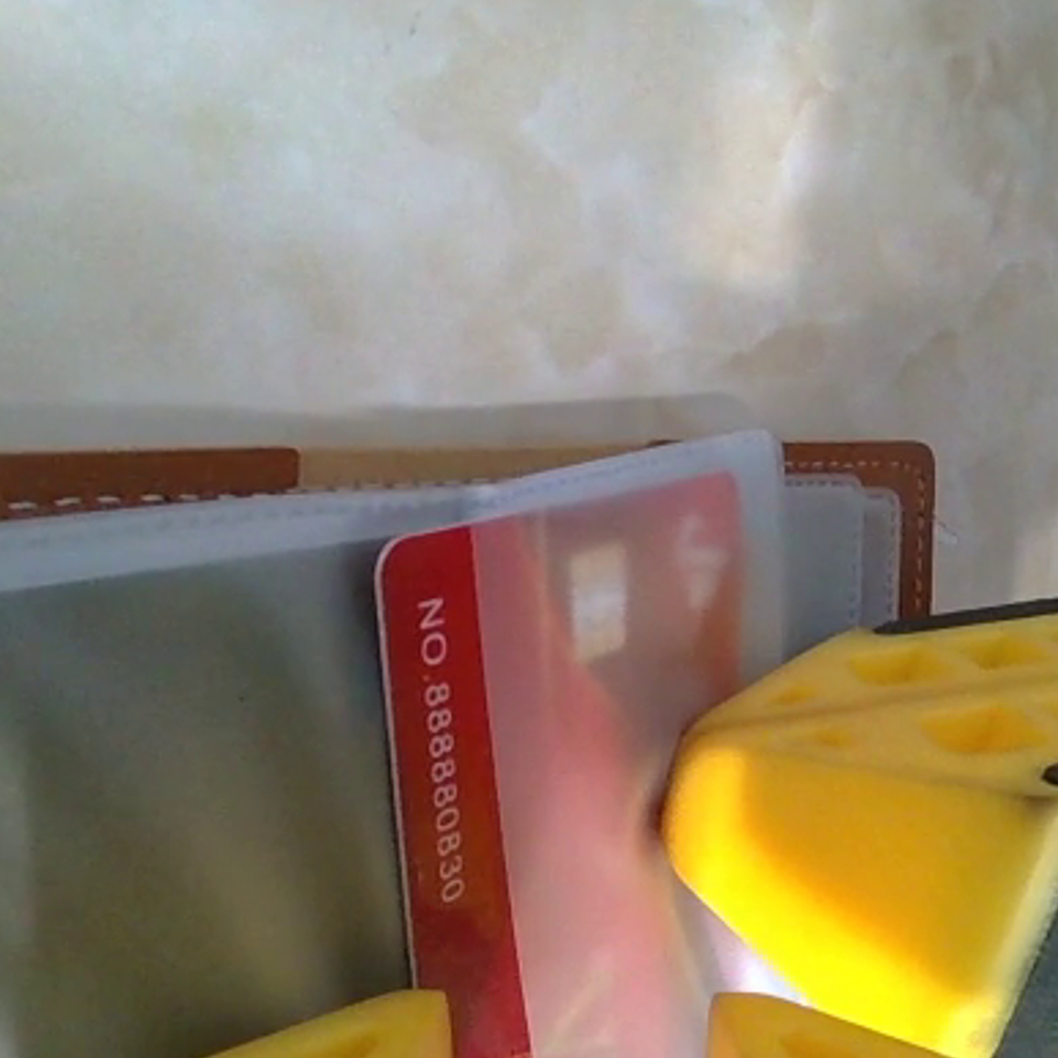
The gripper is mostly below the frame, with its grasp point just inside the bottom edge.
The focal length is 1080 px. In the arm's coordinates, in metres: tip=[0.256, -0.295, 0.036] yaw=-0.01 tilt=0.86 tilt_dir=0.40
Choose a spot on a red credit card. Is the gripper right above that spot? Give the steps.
Red credit card: pixel (534, 889)
Where the gripper would land: (489, 1000)
Gap right in the picture ≈ 0.006 m
Gap up in the picture ≈ 0.009 m
Picture right, in the arm's axes = (cos(yaw), sin(yaw)) = (cos(-0.01), sin(-0.01)) = (1.000, -0.010)
Picture up, in the arm's axes = (-sin(yaw), cos(yaw)) = (0.010, 1.000)
Move = gap right * picture right + gap up * picture up = 0.006 * (1.000, -0.010) + 0.009 * (0.010, 1.000) = (0.006, 0.009) m
New position = tip + move = (0.256, -0.295) + (0.006, 0.009) = (0.262, -0.286) m
Length of the move = sqrt(0.006^2 + 0.009^2) = 0.011 m
Lined up (within 0.02 m)? 0.011 < 0.02, so yes
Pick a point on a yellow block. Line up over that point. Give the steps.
Yellow block: pixel (889, 862)
Where the gripper would land: (489, 1000)
Gap right in the picture ≈ 0.025 m
Gap up in the picture ≈ 0.014 m
Picture right, in the arm's axes = (cos(yaw), sin(yaw)) = (cos(-0.01), sin(-0.01)) = (1.000, -0.010)
Picture up, in the arm's axes = (-sin(yaw), cos(yaw)) = (0.010, 1.000)
Move = gap right * picture right + gap up * picture up = 0.025 * (1.000, -0.010) + 0.014 * (0.010, 1.000) = (0.025, 0.014) m
New position = tip + move = (0.256, -0.295) + (0.025, 0.014) = (0.281, -0.281) m
Length of the move = sqrt(0.025^2 + 0.014^2) = 0.029 m
Lined up before the move (within 0.02 m)? 0.029 >= 0.02, so no
